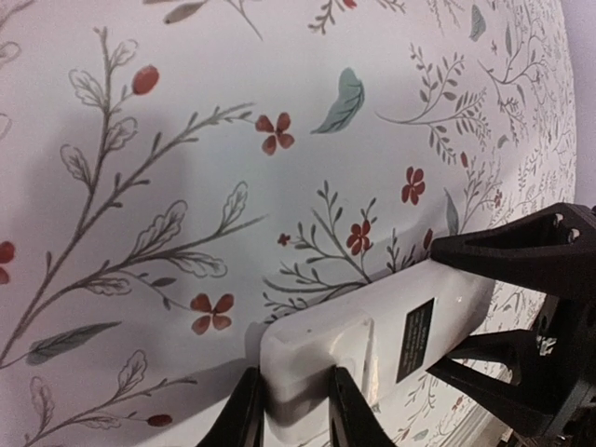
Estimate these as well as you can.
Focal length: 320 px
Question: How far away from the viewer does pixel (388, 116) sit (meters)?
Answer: 0.112 m

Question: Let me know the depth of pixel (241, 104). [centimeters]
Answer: 8.1 cm

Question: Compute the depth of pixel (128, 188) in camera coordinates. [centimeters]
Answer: 6.9 cm

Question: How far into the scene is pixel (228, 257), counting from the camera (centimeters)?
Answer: 8.6 cm

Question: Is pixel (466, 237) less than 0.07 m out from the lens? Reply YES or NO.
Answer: NO

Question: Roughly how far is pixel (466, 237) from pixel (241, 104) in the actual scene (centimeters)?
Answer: 10.7 cm

